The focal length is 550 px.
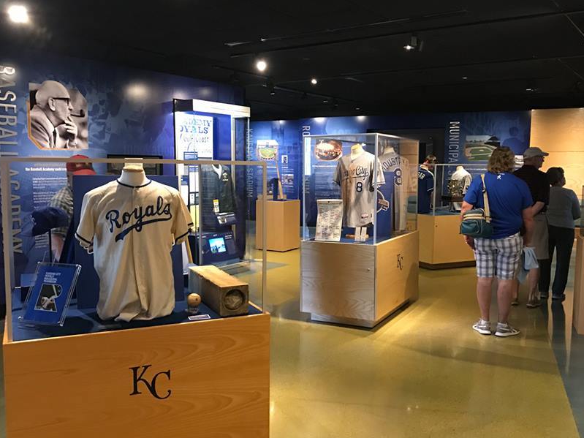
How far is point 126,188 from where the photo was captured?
2496mm

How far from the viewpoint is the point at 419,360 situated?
14.0 feet

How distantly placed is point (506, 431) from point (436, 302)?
3013mm

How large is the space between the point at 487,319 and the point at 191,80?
496 cm

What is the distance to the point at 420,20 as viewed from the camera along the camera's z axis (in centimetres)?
507

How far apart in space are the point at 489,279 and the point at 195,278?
9.34 ft

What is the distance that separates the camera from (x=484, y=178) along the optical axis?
462 cm

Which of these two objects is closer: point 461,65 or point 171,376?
point 171,376

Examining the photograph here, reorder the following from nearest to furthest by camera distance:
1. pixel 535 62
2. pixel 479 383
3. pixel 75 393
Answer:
pixel 75 393
pixel 479 383
pixel 535 62

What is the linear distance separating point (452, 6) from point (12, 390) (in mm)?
4268

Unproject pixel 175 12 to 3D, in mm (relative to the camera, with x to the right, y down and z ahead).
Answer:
(-1001, -1783, 4755)

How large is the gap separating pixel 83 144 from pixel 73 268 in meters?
3.99

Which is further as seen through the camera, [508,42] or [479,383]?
[508,42]

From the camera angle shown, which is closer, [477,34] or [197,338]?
[197,338]

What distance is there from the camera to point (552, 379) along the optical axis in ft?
12.7

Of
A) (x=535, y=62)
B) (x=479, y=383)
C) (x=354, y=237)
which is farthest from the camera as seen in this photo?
(x=535, y=62)

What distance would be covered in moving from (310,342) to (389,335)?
0.74 meters

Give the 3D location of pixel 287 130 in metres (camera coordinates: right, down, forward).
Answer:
(-0.11, -2.22, 13.77)

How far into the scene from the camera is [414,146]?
5.82 meters

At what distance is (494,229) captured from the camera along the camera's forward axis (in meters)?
4.54

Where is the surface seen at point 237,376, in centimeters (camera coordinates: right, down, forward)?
(-26, 76, 262)

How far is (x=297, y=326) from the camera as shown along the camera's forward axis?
5168mm

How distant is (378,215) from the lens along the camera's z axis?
509 centimetres
